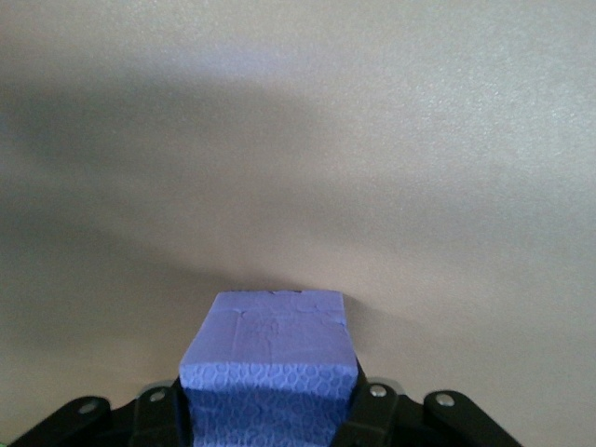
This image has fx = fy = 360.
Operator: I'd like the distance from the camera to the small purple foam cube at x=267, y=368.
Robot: About 11.0 cm.
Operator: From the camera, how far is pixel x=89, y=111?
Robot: Around 14.9 cm.
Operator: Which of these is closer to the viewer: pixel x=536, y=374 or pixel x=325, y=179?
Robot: Pixel x=325, y=179 is closest.
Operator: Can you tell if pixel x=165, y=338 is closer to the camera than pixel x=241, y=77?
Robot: No
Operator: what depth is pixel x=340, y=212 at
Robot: Roughly 15.7 cm from the viewpoint.
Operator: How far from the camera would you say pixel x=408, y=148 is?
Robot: The camera is 14.8 cm from pixel x=408, y=148.
